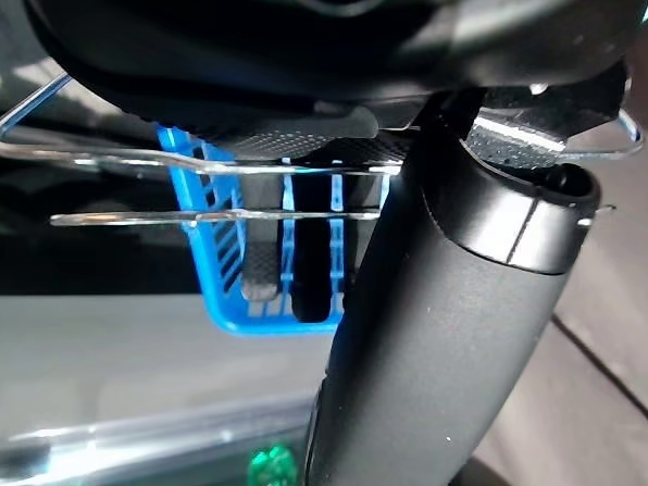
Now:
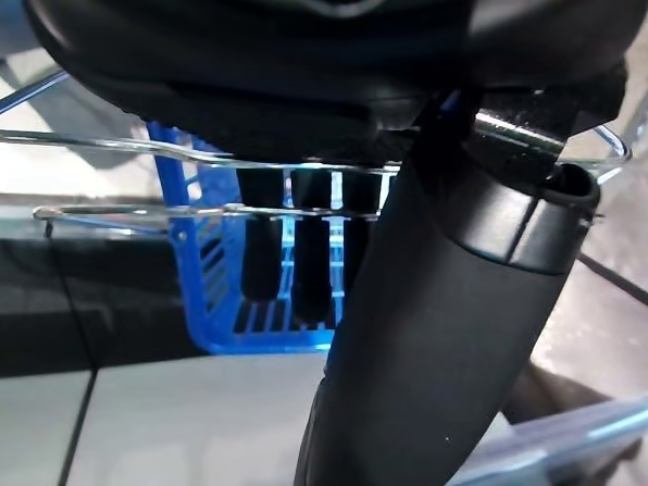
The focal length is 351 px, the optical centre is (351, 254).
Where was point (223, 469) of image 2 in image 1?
[115, 404]
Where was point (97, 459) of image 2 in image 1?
out of view
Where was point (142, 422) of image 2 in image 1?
[28, 354]
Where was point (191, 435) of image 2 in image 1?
[83, 371]
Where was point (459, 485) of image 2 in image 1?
hidden
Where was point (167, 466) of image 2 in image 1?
[54, 399]
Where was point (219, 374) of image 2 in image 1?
[119, 313]
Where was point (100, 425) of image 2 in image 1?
out of view
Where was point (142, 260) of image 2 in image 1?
[34, 185]
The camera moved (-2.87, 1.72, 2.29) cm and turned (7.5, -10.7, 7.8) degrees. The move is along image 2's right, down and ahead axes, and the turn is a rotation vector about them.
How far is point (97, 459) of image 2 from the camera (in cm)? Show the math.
Same point in image 1: out of view, so can't triangulate
Estimated depth ≈ 56.2 cm
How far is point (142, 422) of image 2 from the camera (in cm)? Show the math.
Same point in image 1: (28, 354)
Lens distortion: small
Corrected for the turn = (28, 354) rotated by (-7.5, 10.7, -7.8) degrees = (137, 424)
Shift in x = 137 - 142 = -5 px, too small to triangulate
Estimated depth ≈ 62.0 cm
